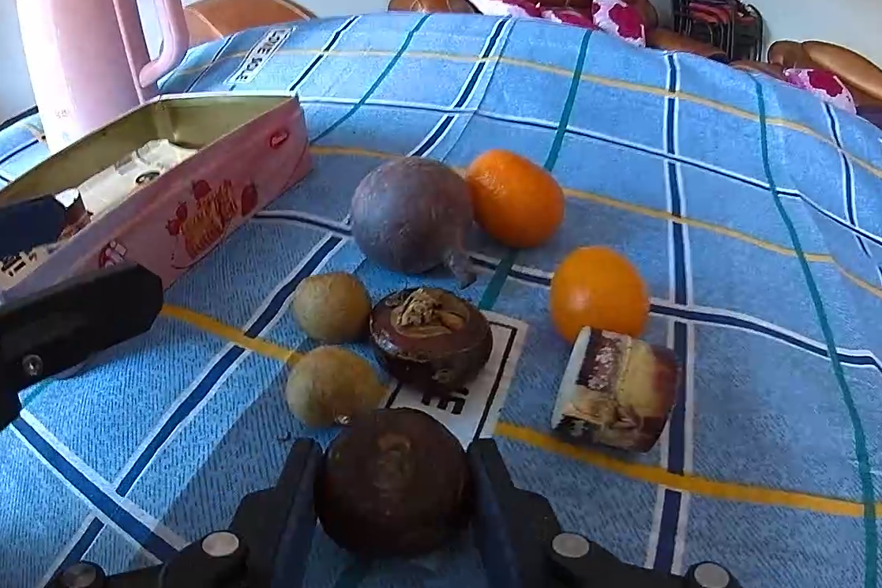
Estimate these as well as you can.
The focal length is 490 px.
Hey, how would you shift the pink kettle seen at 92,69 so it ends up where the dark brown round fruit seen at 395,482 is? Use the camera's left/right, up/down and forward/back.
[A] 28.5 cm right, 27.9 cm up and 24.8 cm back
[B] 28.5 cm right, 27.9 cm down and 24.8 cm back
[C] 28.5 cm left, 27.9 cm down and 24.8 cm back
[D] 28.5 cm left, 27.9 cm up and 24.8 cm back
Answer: [B] 28.5 cm right, 27.9 cm down and 24.8 cm back
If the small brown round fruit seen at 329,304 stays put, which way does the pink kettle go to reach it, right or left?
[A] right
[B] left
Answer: [A] right
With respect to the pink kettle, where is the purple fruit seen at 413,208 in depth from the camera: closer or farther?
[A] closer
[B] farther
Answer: [A] closer
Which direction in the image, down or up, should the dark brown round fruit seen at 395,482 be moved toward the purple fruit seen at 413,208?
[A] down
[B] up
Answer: [B] up
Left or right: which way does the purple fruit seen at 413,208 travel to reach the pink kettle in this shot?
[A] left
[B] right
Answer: [A] left
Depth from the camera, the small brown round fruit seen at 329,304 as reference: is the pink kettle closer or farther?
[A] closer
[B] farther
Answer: [B] farther
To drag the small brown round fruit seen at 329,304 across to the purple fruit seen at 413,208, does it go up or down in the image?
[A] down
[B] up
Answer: [B] up
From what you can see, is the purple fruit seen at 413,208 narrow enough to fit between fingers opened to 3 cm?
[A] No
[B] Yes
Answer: [A] No
